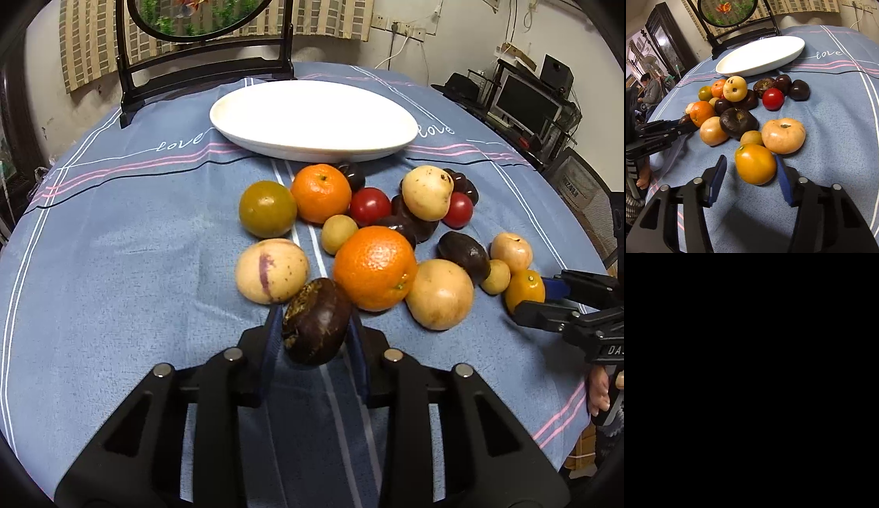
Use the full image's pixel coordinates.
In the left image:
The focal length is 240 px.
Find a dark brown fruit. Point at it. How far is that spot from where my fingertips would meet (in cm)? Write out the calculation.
Where the fingertips would meet: at (310, 310), depth ≈ 13.1 cm
Dark brown fruit: at (316, 321), depth ≈ 10.0 cm
Ahead = object depth − fingertip depth = 10.0 − 13.1 = -3.1 cm
Right of the fingertips ≈ 0.2 cm
Down from the fingertips ≈ -0.3 cm
Total distance = √(ahead² + right² + down²) = √((-3.1)² + 0.2² + (-0.3)²) = 3.1 cm
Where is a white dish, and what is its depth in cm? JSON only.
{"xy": [313, 117], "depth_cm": 28.4}
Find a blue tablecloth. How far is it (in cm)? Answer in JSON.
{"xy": [117, 273], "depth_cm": 12.8}
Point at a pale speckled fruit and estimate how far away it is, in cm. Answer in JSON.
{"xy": [271, 270], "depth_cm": 11.8}
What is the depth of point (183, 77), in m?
0.336
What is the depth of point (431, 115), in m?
0.348
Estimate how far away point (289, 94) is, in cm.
32.0
